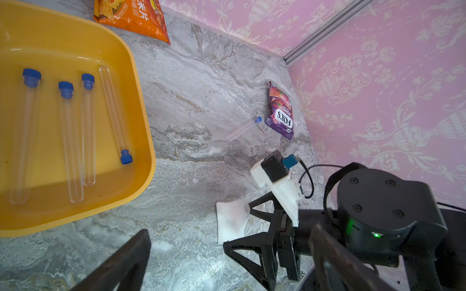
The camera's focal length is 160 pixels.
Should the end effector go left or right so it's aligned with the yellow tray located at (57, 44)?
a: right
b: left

b: left

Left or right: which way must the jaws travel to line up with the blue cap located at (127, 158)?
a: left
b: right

a: left

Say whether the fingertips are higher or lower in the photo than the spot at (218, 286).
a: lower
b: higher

b: higher

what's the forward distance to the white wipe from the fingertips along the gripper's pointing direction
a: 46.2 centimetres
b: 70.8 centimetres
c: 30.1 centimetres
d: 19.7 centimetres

d: 19.7 centimetres

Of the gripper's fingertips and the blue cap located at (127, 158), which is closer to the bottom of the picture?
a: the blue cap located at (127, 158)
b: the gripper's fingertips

b: the gripper's fingertips

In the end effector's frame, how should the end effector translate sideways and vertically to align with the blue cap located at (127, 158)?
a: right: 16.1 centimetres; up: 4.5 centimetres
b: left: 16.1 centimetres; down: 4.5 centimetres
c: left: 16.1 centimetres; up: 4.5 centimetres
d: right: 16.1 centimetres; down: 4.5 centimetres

b: left: 16.1 centimetres; down: 4.5 centimetres

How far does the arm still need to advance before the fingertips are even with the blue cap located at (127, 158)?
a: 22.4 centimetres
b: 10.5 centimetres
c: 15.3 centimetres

c: 15.3 centimetres

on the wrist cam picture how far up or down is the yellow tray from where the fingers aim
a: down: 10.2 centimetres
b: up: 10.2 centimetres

b: up: 10.2 centimetres

